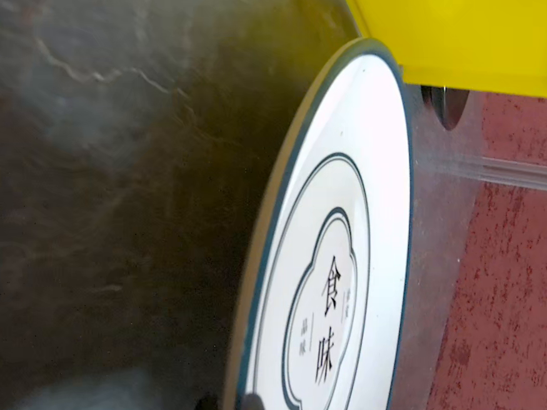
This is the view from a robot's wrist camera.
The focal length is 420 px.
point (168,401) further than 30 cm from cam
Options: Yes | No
No
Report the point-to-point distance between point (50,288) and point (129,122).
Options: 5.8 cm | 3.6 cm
3.6 cm
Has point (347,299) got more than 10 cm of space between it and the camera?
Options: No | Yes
Yes
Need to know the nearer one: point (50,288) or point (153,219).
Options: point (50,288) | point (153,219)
point (50,288)
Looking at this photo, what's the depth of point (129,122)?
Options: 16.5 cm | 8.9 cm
8.9 cm
